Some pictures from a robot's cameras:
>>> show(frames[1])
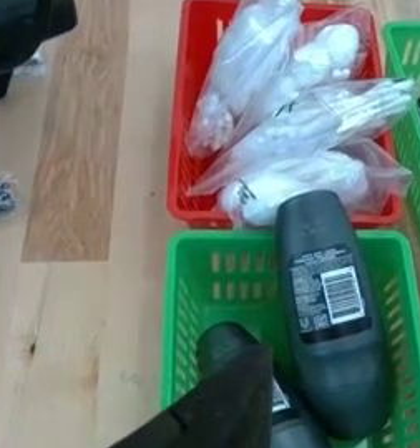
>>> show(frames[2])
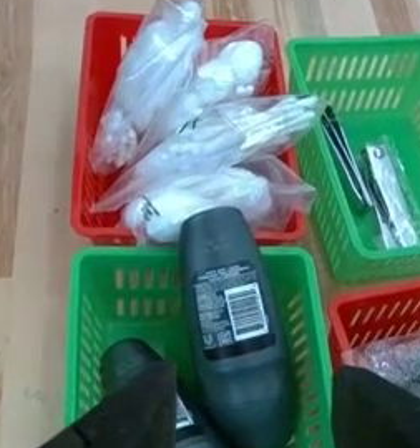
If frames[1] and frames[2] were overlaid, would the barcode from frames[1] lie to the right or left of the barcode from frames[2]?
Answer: Right.
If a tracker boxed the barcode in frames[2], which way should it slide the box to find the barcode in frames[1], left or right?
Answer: Right.
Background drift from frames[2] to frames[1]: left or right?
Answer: Right.
